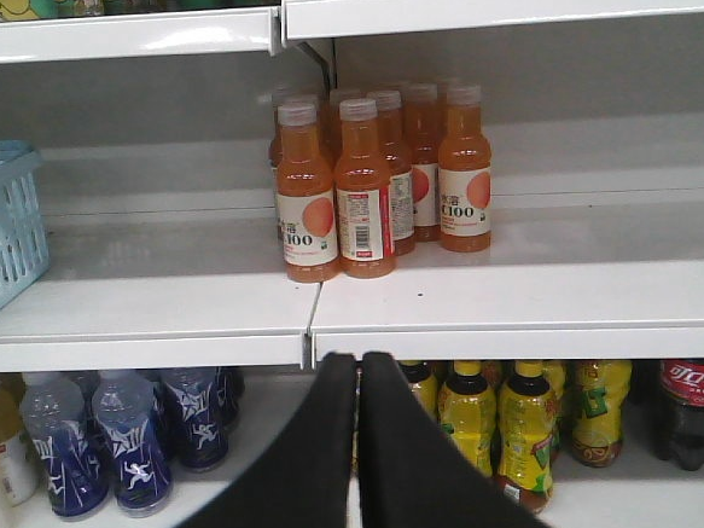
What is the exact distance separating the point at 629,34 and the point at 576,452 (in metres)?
0.55

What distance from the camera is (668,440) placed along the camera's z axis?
769 millimetres

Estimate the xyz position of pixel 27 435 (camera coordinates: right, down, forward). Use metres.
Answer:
(-0.431, 0.228, 0.808)

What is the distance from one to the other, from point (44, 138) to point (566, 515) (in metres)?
0.88

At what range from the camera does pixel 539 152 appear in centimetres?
83.7

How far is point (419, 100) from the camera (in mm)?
713

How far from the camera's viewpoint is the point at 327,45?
2.634ft

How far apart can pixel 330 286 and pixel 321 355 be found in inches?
4.03

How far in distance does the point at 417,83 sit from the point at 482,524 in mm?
711

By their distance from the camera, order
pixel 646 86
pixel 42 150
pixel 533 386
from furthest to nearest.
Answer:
pixel 42 150 > pixel 646 86 > pixel 533 386

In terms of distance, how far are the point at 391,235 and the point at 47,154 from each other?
21.93 inches

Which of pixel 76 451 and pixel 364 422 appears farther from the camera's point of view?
pixel 76 451

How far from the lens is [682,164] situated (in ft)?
2.70

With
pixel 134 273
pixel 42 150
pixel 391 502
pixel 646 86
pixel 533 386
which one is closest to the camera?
pixel 391 502

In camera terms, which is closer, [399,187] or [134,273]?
[399,187]

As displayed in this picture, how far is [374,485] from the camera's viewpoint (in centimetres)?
8.4

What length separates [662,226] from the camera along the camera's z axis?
2.478 feet

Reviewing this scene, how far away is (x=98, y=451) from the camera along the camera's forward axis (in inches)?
30.81

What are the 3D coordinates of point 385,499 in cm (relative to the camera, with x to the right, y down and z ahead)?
(0.4, 2.7, 7.0)

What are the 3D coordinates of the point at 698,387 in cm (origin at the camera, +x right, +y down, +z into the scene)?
(41.3, 14.7, 71.6)

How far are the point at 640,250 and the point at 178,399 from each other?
23.81 inches

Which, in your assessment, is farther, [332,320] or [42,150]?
[42,150]

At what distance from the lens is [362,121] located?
0.62 metres
